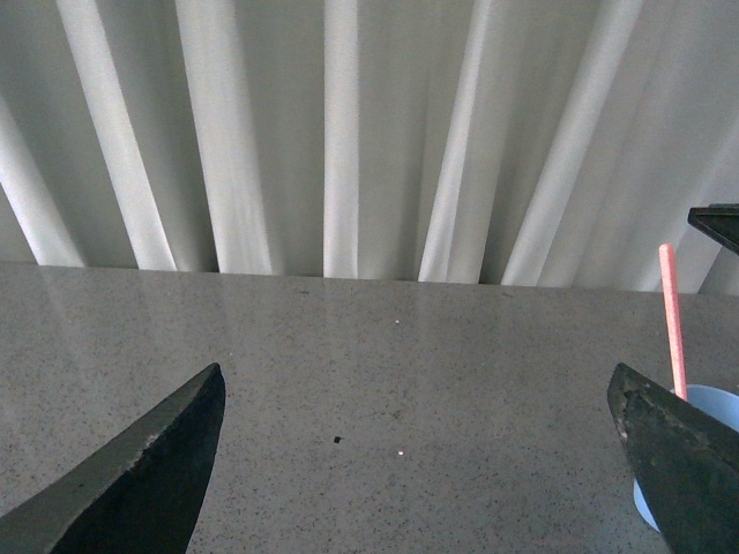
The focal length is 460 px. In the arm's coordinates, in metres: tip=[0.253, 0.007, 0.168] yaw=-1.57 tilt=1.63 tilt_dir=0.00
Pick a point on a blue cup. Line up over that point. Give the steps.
Blue cup: pixel (711, 401)
Going straight down, the gripper lands: below the image
Gap right in the image ≈ 0.250 m
Gap up in the image ≈ 0.179 m
Image right, in the arm's axes = (cos(yaw), sin(yaw)) = (cos(-1.57), sin(-1.57)) = (0.001, -1.000)
Image up, in the arm's axes = (-sin(yaw), cos(yaw)) = (1.000, 0.001)
Move = gap right × image right + gap up × image up = 0.250 × (0.001, -1.000) + 0.179 × (1.000, 0.001) = (0.179, -0.250) m
Target = tip + move = (0.253, 0.007) + (0.179, -0.250) = (0.432, -0.243) m
Distance to move = √(0.179² + (-0.250)²) = 0.307 m
Lined up to begin with (within 0.02 m)? 0.307 ≥ 0.02, so no
